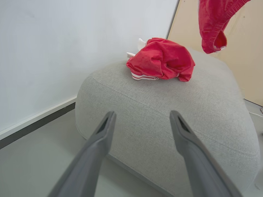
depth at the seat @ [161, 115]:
0.329 meters.
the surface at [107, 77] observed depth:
0.404 meters.
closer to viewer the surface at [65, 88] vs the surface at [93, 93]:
The surface at [93, 93].
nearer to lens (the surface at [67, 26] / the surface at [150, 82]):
The surface at [150, 82].
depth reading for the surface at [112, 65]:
0.463 meters.
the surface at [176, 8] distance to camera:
1.439 meters.
